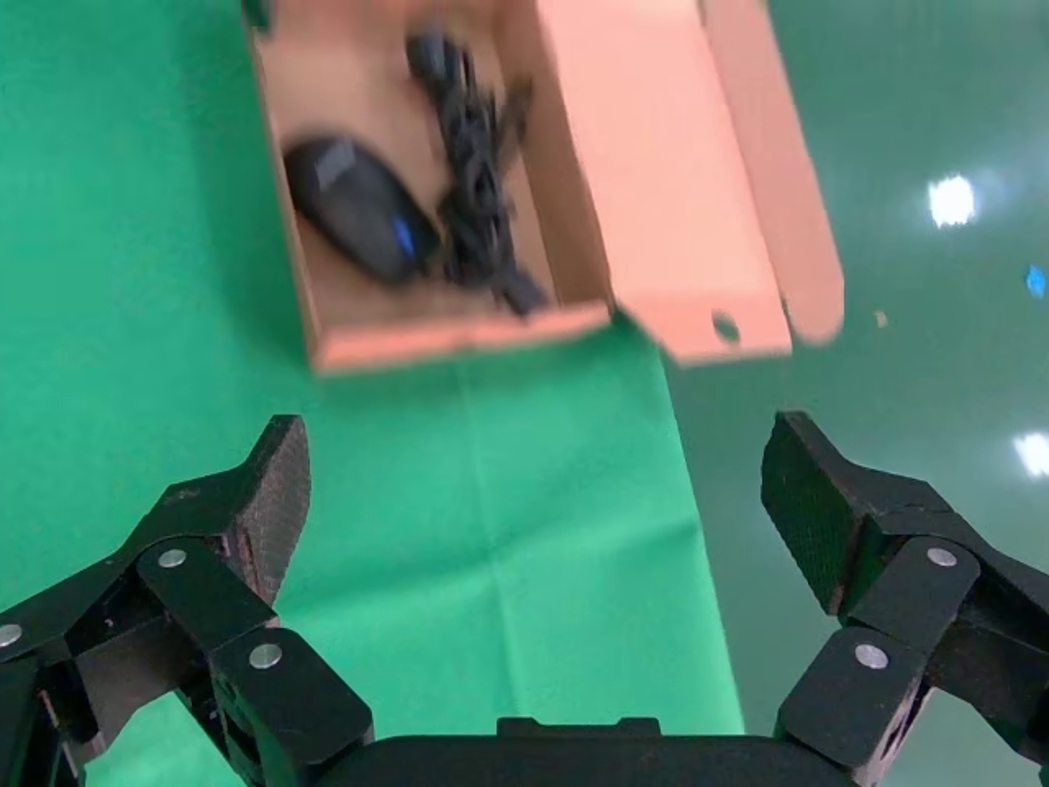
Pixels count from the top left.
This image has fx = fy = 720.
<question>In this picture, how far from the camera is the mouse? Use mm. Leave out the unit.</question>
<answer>415</answer>
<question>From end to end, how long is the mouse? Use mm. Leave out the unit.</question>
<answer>103</answer>
